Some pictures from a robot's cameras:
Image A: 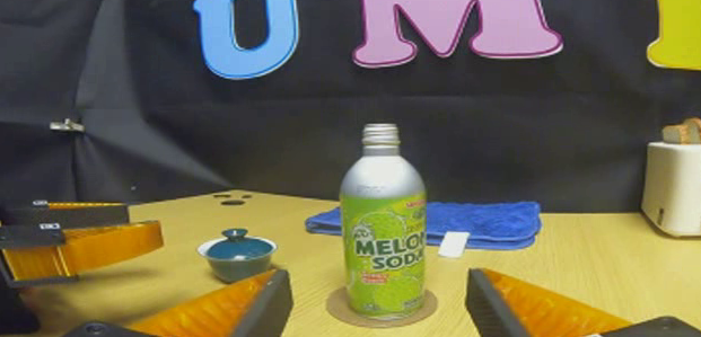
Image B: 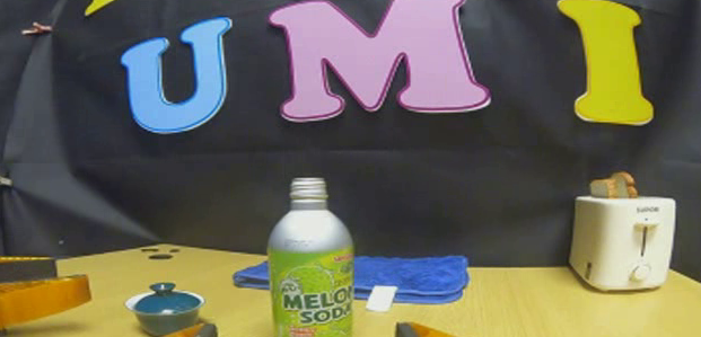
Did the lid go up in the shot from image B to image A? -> Yes
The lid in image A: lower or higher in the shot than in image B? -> Higher
